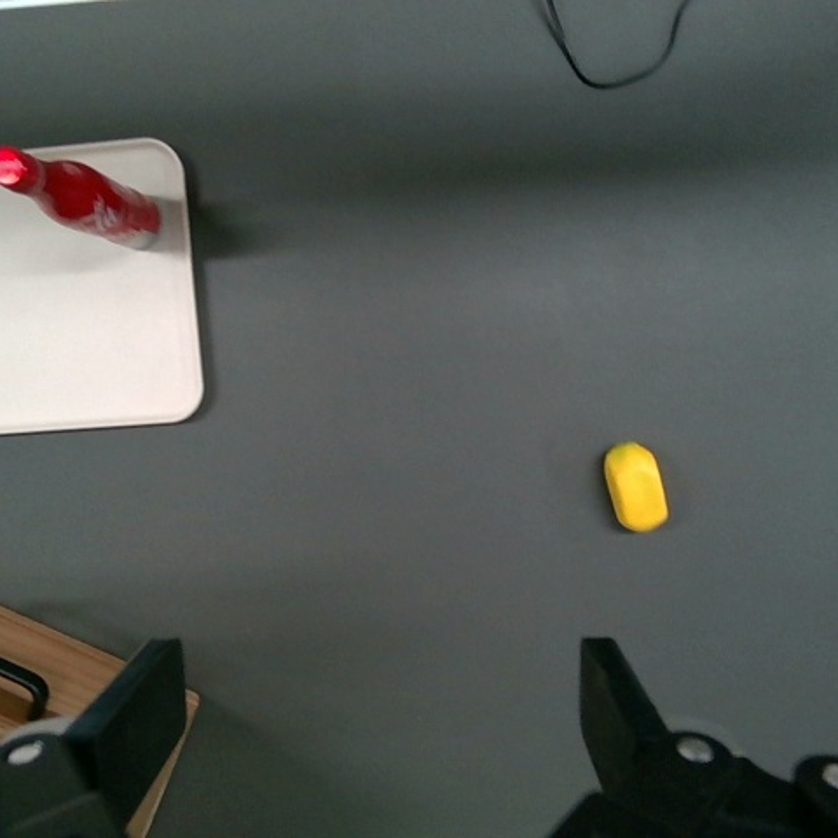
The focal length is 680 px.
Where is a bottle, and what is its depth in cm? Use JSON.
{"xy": [77, 196], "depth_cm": 50.8}
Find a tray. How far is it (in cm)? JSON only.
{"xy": [2, 322], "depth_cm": 65.5}
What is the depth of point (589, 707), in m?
0.131
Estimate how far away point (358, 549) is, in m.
0.651
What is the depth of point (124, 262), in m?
0.643
